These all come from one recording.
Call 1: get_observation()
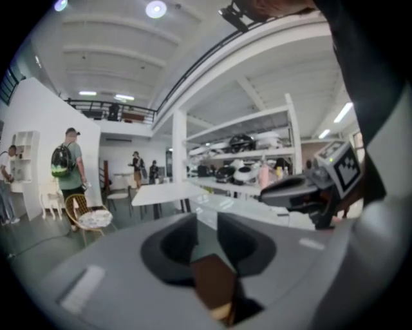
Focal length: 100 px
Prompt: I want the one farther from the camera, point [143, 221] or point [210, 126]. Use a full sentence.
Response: In terms of distance to the camera, between point [143, 221] and point [210, 126] the larger belongs to point [210, 126].

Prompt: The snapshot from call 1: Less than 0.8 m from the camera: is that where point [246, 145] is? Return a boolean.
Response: False

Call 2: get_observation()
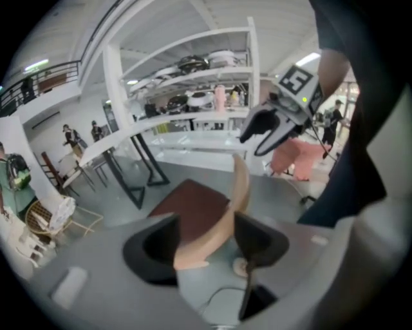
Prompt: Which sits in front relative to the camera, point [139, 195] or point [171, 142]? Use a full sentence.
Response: Between point [139, 195] and point [171, 142], the one that comes first in depth is point [139, 195].

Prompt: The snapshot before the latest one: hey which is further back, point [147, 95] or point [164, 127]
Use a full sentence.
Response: Of the two, point [147, 95] and point [164, 127], the farther is point [147, 95].

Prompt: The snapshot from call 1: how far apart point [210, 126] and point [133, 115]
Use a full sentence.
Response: The vector from point [210, 126] to point [133, 115] has a length of 3.35 m.

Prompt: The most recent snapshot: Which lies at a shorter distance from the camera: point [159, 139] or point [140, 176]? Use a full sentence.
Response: In the depth comparison of point [159, 139] and point [140, 176], the closer one is point [140, 176].

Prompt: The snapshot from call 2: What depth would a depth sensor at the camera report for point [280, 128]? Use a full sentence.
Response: Measured from the camera, point [280, 128] is 0.15 m away.

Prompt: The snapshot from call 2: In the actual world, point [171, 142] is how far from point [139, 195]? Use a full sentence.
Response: The distance separating point [171, 142] and point [139, 195] is roughly 0.89 m.

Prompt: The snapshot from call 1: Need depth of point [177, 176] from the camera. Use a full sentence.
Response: Along the camera's viewing axis, point [177, 176] is 2.02 m out.

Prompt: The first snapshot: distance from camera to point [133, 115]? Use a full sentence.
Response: The z-distance from the camera to point [133, 115] is 3.30 m.

